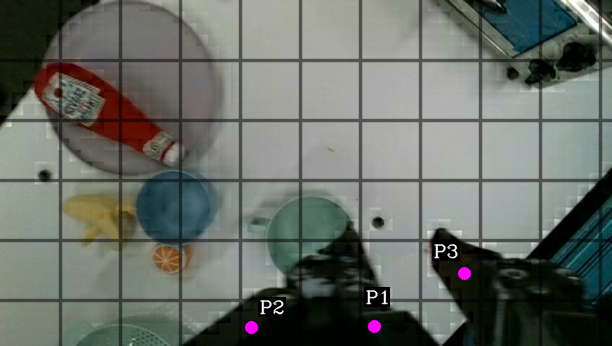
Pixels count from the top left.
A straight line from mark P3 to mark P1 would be 6.9 cm long.
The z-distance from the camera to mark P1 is 8.4 cm.
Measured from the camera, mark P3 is 14.3 cm away.
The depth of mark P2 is 9.3 cm.
